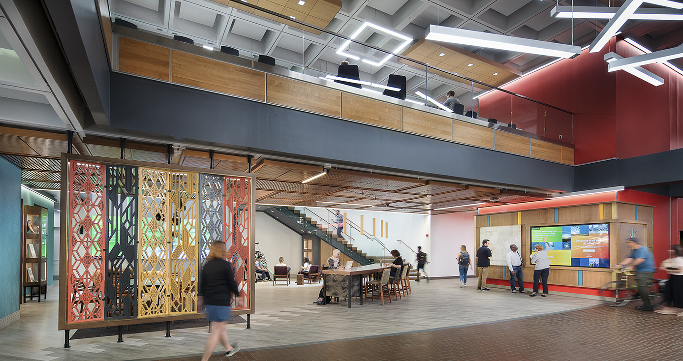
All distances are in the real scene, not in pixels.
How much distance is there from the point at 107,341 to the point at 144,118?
11.3 ft

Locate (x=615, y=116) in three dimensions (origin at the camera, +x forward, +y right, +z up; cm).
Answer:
(1061, 765, 178)

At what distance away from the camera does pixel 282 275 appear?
49.6ft

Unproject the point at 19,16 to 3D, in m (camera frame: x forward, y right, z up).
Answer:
(2.44, -2.07, 1.06)

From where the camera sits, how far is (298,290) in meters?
12.7

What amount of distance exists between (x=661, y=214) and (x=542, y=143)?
4.37 metres

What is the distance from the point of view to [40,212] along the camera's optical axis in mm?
10320

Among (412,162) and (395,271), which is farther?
(395,271)

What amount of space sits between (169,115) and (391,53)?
15.7 ft

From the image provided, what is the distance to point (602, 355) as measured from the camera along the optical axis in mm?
5234

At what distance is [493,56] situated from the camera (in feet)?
40.1

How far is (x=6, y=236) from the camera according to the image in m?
7.23

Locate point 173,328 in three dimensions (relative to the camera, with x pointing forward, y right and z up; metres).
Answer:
(6.64, -2.93, -2.59)

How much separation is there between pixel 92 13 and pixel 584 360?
6.93 meters

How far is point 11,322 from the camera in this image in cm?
725

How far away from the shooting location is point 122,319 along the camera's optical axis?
222 inches

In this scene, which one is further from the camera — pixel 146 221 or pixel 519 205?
pixel 519 205

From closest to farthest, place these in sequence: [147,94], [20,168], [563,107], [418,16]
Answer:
[147,94], [20,168], [418,16], [563,107]

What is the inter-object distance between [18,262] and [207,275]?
20.7ft

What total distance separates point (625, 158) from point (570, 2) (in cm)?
457

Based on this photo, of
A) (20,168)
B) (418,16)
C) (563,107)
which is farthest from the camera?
(563,107)

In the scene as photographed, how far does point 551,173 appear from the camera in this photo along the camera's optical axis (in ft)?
36.5

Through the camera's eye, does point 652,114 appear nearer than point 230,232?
No
